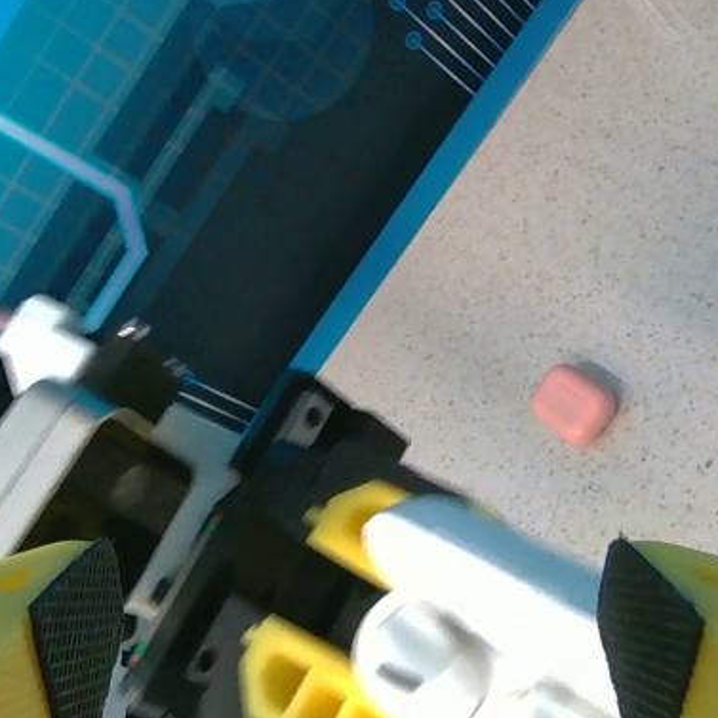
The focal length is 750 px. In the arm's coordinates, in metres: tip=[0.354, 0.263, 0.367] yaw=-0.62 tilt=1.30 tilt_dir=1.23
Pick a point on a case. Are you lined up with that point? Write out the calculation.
Case: at (496, 637)
Going straight down, the gripper lands at: (540, 645)
Offset right in the picture ≈ -0.009 m
Offset up in the picture ≈ 0.004 m
Picture right, in the arm's axes = (cos(yaw), sin(yaw)) = (cos(-0.62), sin(-0.62)) = (0.814, -0.581)
Picture up, in the arm's axes = (-sin(yaw), cos(yaw)) = (0.581, 0.814)
Move = offset right · picture right + offset up · picture up = -0.009 · (0.814, -0.581) + 0.004 · (0.581, 0.814) = (-0.005, 0.008) m
New position = tip + move = (0.354, 0.263) + (-0.005, 0.008) = (0.349, 0.271) m
Distance to move = √((-0.005)² + 0.008²) = 0.009 m
Lined up (within 0.02 m)? 0.009 < 0.02, so yes
